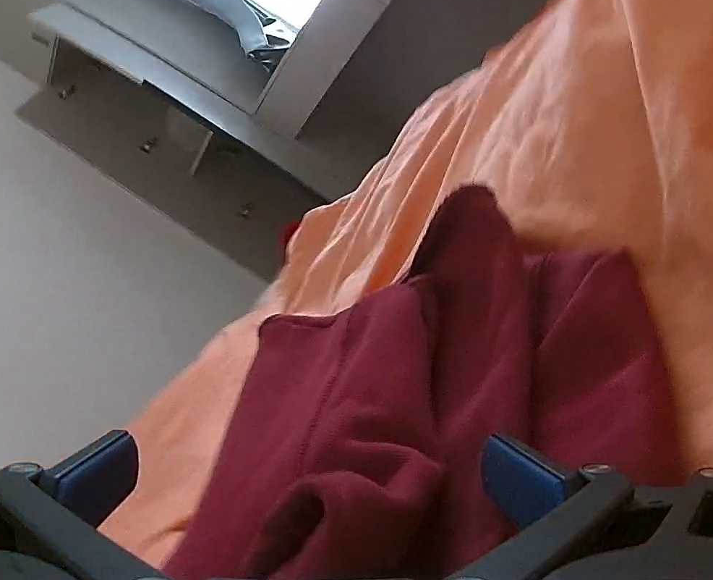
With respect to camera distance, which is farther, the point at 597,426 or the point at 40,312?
the point at 40,312

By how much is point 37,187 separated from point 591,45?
7.488 feet

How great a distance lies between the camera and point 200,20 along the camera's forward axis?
213.6 cm

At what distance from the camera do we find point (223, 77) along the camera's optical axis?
79.64 inches

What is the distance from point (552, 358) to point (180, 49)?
87.25 inches

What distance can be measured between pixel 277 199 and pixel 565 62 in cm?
234.6

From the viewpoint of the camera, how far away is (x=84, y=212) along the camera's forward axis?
203.1cm

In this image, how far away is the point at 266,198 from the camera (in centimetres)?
251.1

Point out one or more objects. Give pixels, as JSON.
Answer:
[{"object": "maroon garment", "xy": [397, 384]}]

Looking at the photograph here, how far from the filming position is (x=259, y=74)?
2.119 m

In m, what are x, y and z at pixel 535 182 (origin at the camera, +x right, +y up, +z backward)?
(0.096, 0.057, -0.271)

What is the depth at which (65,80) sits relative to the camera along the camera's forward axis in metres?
2.240

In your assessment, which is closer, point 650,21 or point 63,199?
point 650,21

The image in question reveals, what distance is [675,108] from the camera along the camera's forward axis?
17.0cm

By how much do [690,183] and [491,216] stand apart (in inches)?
4.25

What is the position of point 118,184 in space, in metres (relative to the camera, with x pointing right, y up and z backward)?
(-1.035, 0.475, -2.163)

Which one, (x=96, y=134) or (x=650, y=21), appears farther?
(x=96, y=134)

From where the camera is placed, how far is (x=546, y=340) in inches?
7.72
